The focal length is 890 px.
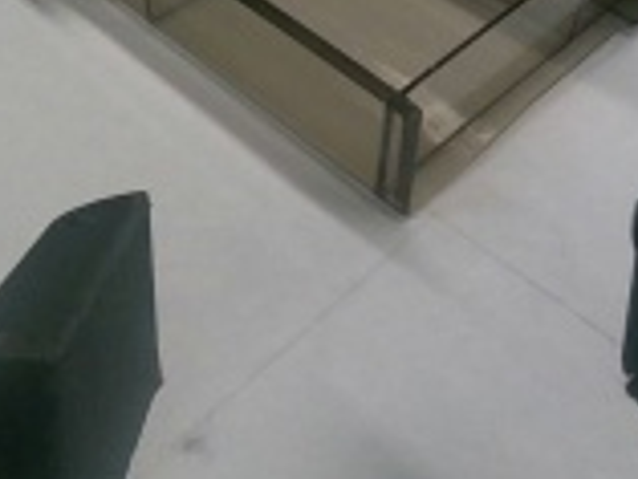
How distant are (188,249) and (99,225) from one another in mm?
79

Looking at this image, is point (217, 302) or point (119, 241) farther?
point (217, 302)

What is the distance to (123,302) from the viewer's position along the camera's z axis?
0.087m

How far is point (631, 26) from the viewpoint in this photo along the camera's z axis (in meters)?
0.212

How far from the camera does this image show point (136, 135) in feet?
0.610

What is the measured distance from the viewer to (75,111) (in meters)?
0.189

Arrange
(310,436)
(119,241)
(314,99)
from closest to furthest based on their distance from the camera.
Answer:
(119,241) → (310,436) → (314,99)

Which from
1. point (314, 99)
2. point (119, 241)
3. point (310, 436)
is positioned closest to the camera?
point (119, 241)

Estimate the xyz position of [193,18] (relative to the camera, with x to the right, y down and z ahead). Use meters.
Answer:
(-0.027, -0.047, 0.187)

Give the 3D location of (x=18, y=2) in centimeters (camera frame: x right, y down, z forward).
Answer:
(-7.2, -5.7, 20.9)

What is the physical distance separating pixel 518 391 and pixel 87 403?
3.81 inches

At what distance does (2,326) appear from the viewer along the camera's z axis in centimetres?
7.3

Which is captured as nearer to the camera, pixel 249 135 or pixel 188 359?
pixel 188 359

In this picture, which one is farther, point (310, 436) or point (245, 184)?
point (245, 184)

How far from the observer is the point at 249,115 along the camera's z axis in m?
0.190

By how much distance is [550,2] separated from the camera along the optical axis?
0.585ft

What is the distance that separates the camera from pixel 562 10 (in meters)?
0.186

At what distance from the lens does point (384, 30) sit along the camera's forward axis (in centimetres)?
20.7

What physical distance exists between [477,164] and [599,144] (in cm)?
2.8

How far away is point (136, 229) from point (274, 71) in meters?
0.090

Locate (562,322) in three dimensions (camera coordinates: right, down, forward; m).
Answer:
(0.045, 0.015, 0.163)

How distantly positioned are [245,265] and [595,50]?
10.1 centimetres

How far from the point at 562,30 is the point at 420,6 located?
0.037 meters
